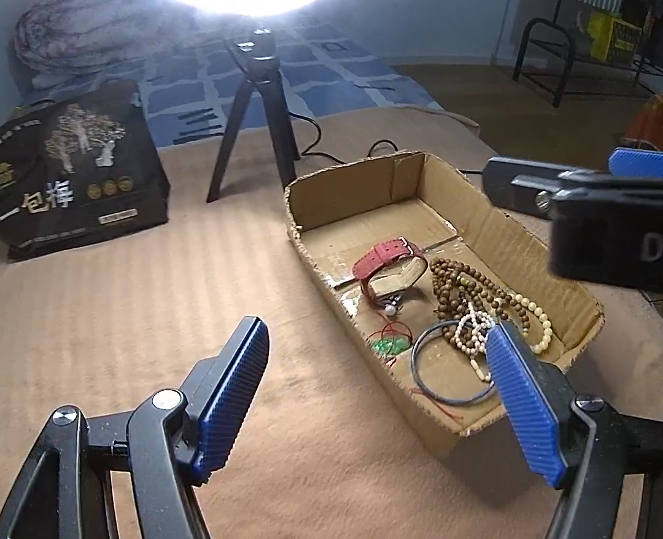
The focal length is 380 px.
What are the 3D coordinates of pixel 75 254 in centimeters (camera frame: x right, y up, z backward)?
(-29.3, 0.8, -36.0)

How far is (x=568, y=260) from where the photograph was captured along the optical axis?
6.3 centimetres

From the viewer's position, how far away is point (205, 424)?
0.247 ft

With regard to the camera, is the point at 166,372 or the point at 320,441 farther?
the point at 166,372

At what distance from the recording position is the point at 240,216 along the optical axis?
40.6cm

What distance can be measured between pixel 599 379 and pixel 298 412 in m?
0.260

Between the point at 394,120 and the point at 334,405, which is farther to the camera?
the point at 394,120

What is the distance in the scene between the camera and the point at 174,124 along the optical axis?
577mm

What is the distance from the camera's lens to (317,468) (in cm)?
23.7

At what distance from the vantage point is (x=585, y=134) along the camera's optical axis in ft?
4.229

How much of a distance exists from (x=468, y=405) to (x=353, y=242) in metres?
0.190

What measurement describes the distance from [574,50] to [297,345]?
5.868ft

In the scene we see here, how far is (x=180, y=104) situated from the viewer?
0.630m

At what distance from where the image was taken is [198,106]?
0.622 metres

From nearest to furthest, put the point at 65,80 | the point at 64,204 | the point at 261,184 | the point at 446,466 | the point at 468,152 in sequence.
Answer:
the point at 446,466, the point at 64,204, the point at 261,184, the point at 468,152, the point at 65,80

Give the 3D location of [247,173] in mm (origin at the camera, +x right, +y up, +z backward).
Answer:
(-108, 118, -458)

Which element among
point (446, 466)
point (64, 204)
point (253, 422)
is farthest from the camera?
point (64, 204)

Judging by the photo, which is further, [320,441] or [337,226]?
[337,226]

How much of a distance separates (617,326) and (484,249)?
0.170 m

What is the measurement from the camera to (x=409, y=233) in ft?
1.245

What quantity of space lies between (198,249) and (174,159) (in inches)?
7.19

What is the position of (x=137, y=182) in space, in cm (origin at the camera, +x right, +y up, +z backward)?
(-20.8, 8.6, -35.6)

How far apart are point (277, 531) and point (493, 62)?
2.302 m
